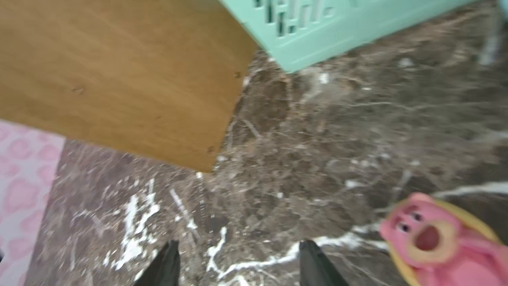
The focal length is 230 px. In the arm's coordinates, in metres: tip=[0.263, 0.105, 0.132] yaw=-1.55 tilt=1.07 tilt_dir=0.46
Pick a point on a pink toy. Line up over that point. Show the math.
Pink toy: pixel (466, 269)
Where the gripper would land: (333, 249)
Offset right in the image ≈ 0.076 m
Offset up in the image ≈ -0.007 m
Image right, in the arm's axes = (cos(yaw), sin(yaw)) = (cos(-1.55), sin(-1.55)) = (0.021, -1.000)
Image up, in the arm's axes = (-sin(yaw), cos(yaw)) = (1.000, 0.021)
Move = offset right × image right + offset up × image up = 0.076 × (0.021, -1.000) + (-0.007) × (1.000, 0.021) = (-0.005, -0.076) m
Target = tip + move = (0.263, 0.105) + (-0.005, -0.076) = (0.258, 0.029) m
Length of the move = √((-0.005)² + (-0.076)²) = 0.076 m
Already lined up (within 0.02 m)? 0.076 ≥ 0.02, so no
